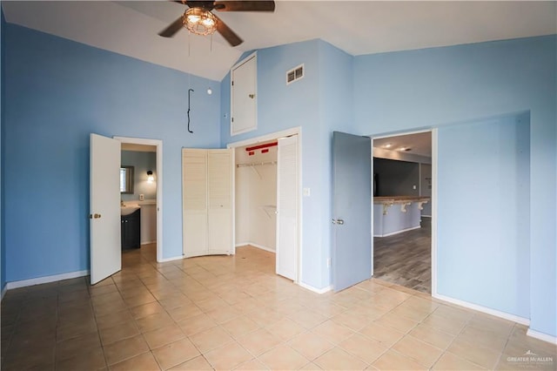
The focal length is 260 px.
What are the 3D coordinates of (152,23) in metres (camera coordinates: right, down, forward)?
(-1.88, -2.42, 3.82)

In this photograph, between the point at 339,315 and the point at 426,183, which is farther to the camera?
the point at 426,183

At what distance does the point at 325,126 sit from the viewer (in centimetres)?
333

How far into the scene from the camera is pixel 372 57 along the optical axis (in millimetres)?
3557

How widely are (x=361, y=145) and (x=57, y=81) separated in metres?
4.54

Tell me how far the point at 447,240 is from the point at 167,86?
16.6 feet

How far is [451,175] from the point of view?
304 cm

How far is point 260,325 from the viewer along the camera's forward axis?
2.54 m

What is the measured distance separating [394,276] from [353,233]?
1.08 m

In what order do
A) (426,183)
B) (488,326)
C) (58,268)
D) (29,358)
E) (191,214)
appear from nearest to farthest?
1. (29,358)
2. (488,326)
3. (58,268)
4. (191,214)
5. (426,183)

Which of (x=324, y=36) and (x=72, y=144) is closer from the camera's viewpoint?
(x=324, y=36)

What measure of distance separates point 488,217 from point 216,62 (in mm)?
4819

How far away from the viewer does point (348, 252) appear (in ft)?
11.4

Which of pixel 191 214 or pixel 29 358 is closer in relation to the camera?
pixel 29 358

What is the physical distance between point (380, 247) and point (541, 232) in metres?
3.49

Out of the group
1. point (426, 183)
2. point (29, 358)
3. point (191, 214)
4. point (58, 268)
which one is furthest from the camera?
point (426, 183)

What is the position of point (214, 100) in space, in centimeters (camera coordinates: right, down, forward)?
(-132, -175, 527)

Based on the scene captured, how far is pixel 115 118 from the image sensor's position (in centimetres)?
423

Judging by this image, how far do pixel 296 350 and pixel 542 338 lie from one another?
2.20 meters

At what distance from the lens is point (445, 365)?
1.96 meters

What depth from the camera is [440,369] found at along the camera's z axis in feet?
6.29

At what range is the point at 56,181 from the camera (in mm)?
3750

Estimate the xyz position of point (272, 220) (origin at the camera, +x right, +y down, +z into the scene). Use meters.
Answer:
(-0.12, 0.74, 5.36)
